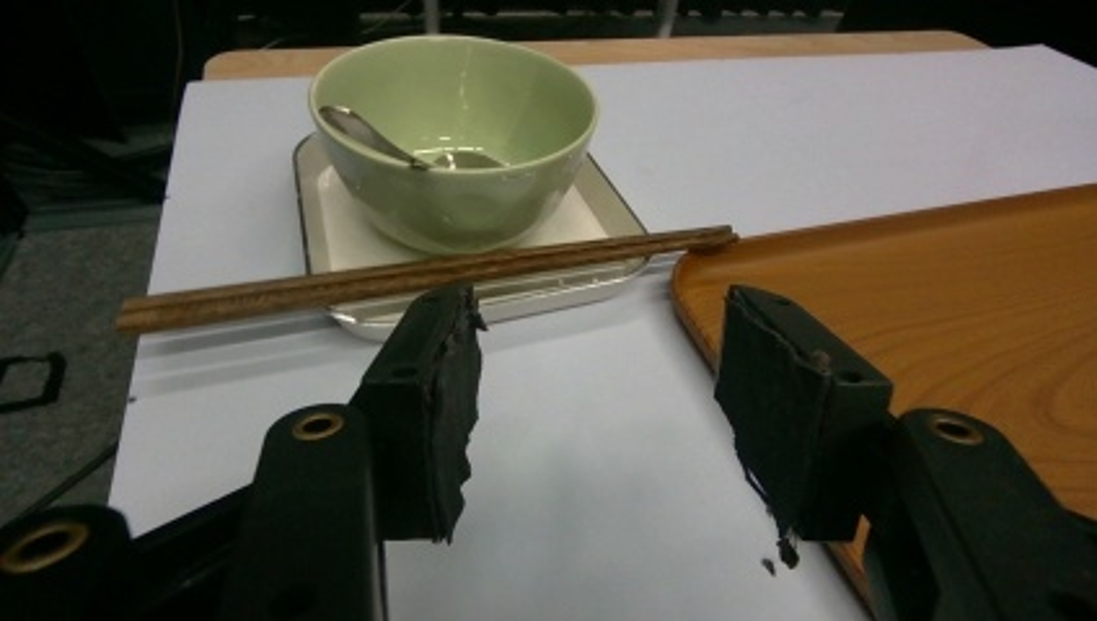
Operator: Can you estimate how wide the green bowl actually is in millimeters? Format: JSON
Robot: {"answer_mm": 99}
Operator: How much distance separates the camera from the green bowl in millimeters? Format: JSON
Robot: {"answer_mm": 287}
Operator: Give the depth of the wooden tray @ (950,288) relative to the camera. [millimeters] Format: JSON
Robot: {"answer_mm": 280}
